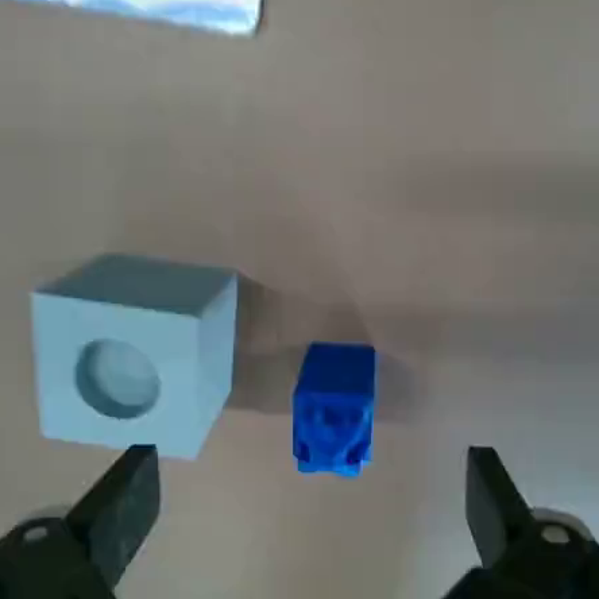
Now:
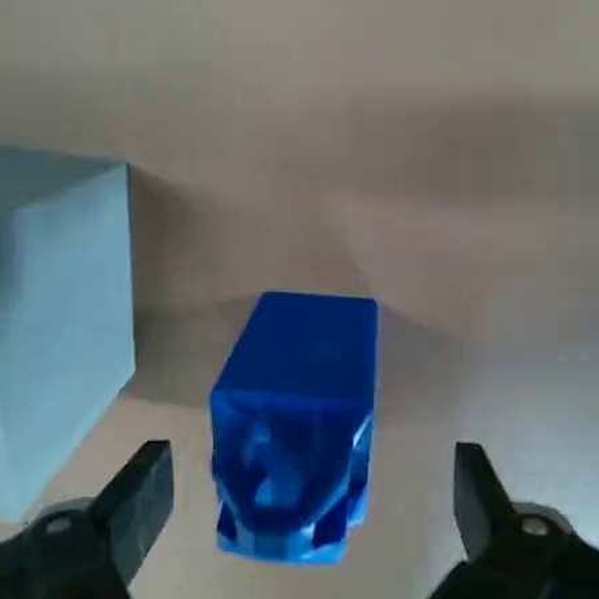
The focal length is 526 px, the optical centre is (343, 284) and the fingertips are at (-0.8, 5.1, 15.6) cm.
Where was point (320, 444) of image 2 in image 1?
[348, 418]
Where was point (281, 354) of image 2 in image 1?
[324, 376]
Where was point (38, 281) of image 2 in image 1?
[209, 339]
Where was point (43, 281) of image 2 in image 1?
[210, 339]
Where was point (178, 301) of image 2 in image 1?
[257, 348]
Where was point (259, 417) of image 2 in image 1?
[318, 405]
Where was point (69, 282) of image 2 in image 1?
[215, 339]
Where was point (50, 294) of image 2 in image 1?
[210, 346]
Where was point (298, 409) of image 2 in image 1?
[337, 401]
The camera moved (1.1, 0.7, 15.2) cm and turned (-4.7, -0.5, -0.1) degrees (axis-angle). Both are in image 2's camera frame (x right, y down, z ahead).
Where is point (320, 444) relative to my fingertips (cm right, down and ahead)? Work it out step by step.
Match in image 1: (348, 418)
Lens distortion: small
Corrected for the turn = (348, 418) rotated by (4.7, 0.5, 0.1) degrees = (352, 373)
Shift in y = 373 − 444 = -71 px
Pixels from centre = 373 − 284 = 89 px
Depth = (focal length × move down − pixels from centre × move ahead) ÷ shift = (526 × 0.7 − 89 × 15.2) ÷ (-71) = (368.2 − 1352.8) ÷ (-71) = -984.6 ÷ (-71) = 13.9 cm
Right of the camera = (x − centre x) × depth ÷ focal length = (320 − 343) × 13.9 ÷ 526 = -0.6 cm
Down from the camera = (y − centre y) × depth ÷ focal length = (444 − 284) × 13.9 ÷ 526 = 4.2 cm
Offset = (right, down, depth) − fingertips = (-0.6, 4.2, 13.9) − (-0.8, 5.1, 15.6) = (0.2, -0.9, -1.7) cm
Between the fingers? maybe
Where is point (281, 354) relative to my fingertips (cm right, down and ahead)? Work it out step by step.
Match in image 1: (324, 376)
Lens distortion: small
Corrected for the turn = (324, 376) rotated by (4.7, 0.5, 0.1) degrees = (329, 332)
Shift in x = 329 − 281 = 48 px
Pixels from centre = 329 − 343 = -14 px
Depth = (focal length × move right − pixels from centre × move ahead) ÷ shift = (526 × 1.1 − (-14) × 15.2) ÷ 48 = (578.6 − (-212.8)) ÷ 48 = 791.4 ÷ 48 = 16.5 cm
Right of the camera = (x − centre x) × depth ÷ focal length = (281 − 343) × 16.5 ÷ 526 = -1.9 cm
Down from the camera = (y − centre y) × depth ÷ focal length = (354 − 284) × 16.5 ÷ 526 = 2.2 cm
Offset = (right, down, depth) − fingertips = (-1.9, 2.2, 16.5) − (-0.8, 5.1, 15.6) = (-1.1, -2.9, 0.9) cm
Between the fingers? no
